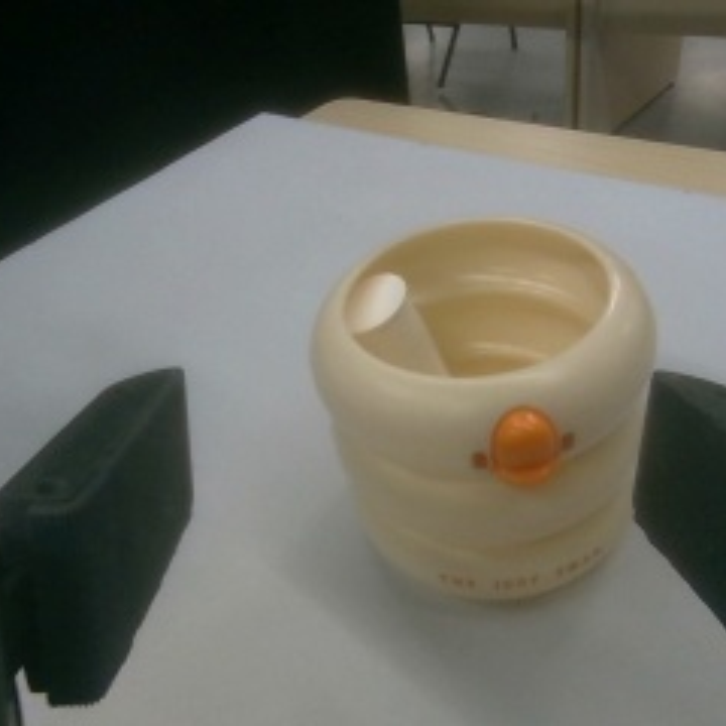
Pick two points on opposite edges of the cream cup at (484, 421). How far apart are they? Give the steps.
Real span ~ 12.6 cm
Edges: (484, 222), (484, 597)
Span in the image = 597 - 222 = 375 px
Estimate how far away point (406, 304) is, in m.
0.214
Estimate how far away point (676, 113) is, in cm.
201.4
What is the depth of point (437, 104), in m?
2.331
